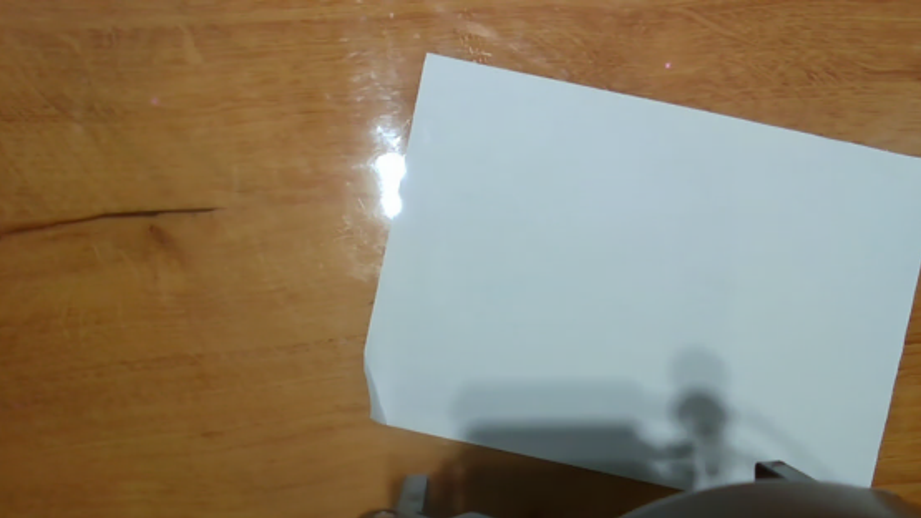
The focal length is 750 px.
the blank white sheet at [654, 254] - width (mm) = 210
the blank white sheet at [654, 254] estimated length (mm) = 295
